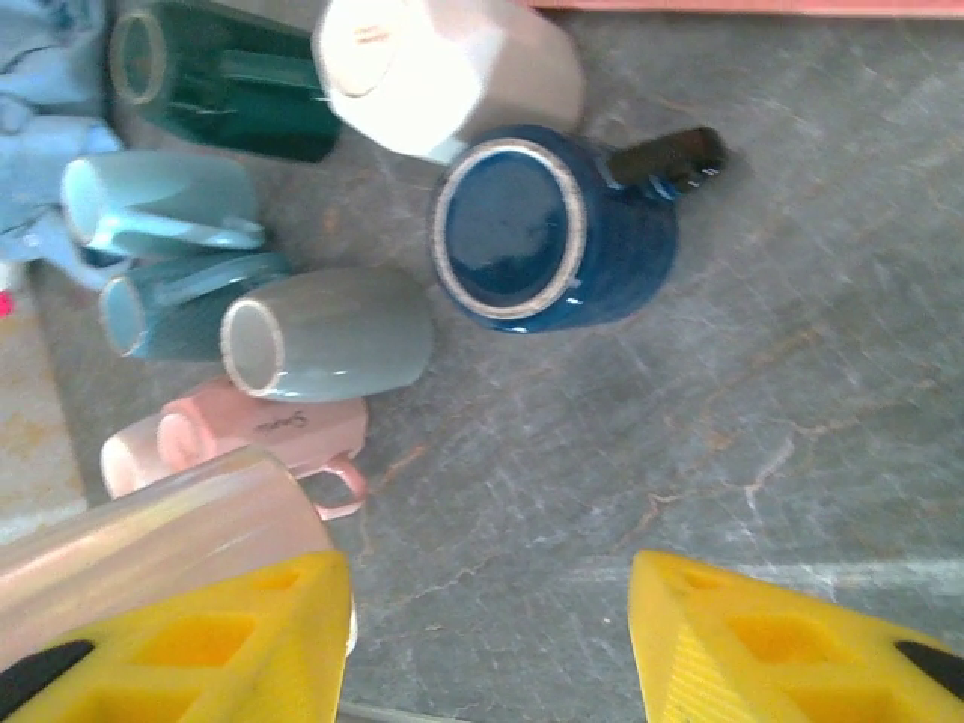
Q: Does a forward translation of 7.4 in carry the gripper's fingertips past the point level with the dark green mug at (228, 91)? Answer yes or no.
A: No
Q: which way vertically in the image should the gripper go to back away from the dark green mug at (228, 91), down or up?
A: down
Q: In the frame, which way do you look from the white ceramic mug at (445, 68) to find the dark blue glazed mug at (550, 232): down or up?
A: down
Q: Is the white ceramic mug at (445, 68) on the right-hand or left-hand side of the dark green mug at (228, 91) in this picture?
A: right
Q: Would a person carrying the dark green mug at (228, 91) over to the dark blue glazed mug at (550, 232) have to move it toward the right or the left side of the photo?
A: right
